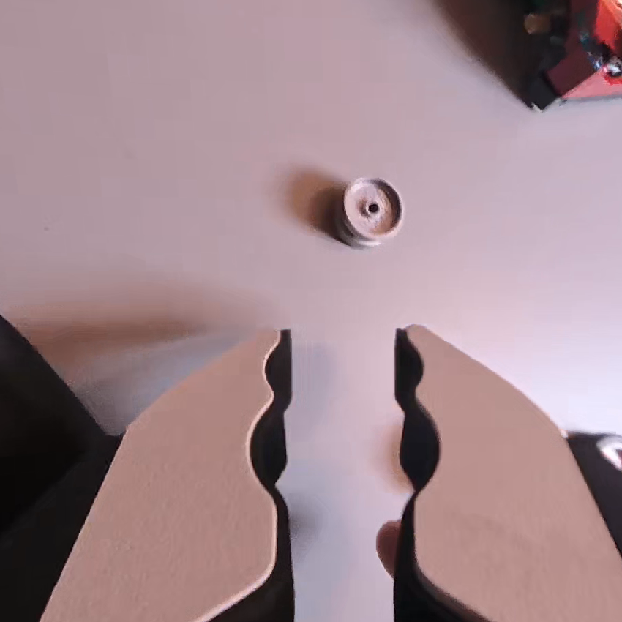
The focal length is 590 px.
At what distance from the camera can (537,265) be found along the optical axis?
189 mm

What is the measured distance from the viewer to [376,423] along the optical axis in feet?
0.543

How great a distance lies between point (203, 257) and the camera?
0.522 ft

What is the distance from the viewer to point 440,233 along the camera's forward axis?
18.0 centimetres

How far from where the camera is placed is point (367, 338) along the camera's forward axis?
0.169 meters

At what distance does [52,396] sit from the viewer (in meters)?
0.134

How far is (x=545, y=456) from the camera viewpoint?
3.38 inches

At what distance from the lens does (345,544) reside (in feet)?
0.517
